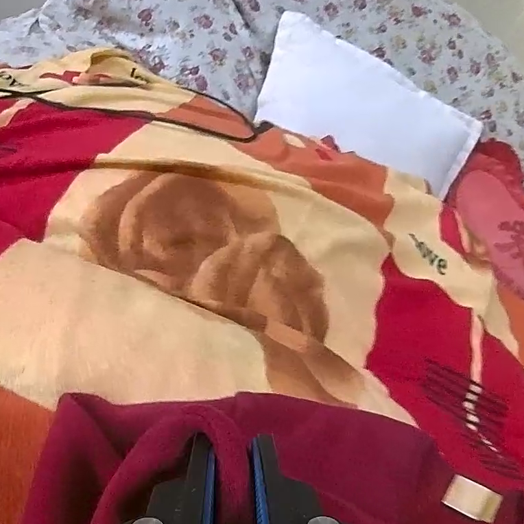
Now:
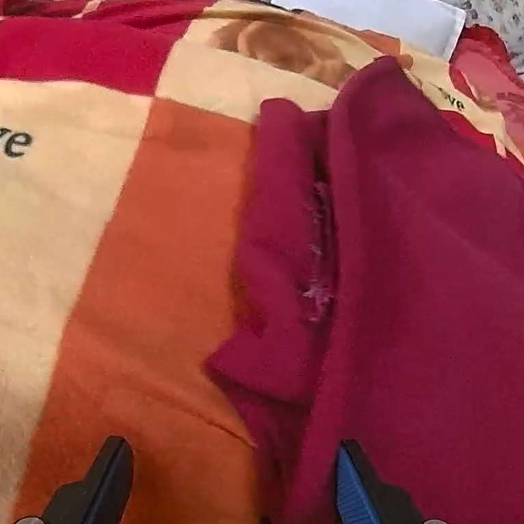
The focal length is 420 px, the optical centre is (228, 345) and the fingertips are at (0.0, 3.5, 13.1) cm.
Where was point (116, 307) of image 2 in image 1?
out of view
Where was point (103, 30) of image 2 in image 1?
out of view
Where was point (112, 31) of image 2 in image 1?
out of view
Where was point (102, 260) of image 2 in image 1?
out of view
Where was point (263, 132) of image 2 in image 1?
[54, 438]
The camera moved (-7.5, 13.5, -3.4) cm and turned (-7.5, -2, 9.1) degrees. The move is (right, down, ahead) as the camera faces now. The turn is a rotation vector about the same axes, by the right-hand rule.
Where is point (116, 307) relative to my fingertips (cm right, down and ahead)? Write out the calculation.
Match in image 1: out of view, so can't triangulate
Depth: about 14.9 cm
Right of the camera = (x - centre x) * depth / focal length = (116 - 228) * 14.9 / 420 = -4.0 cm
Down from the camera = (y - centre y) * depth / focal length = (307 - 345) * 14.9 / 420 = -1.3 cm
From the fingertips = (right, down, depth) - fingertips = (-4.0, -1.3, 14.9) - (0.0, 3.5, 13.1) = (-4.0, -4.8, 1.8) cm
Between the fingers? no
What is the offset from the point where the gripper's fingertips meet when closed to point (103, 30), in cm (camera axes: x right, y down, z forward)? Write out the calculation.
Match in image 1: out of view, so can't triangulate
Depth: about 19.4 cm
Right of the camera: about -7.6 cm
Down from the camera: about -19.1 cm
From the fingertips = (right, down, depth) - fingertips = (-7.6, -19.1, 19.4) - (0.0, 3.5, 13.1) = (-7.6, -22.6, 6.3) cm
Between the fingers? no
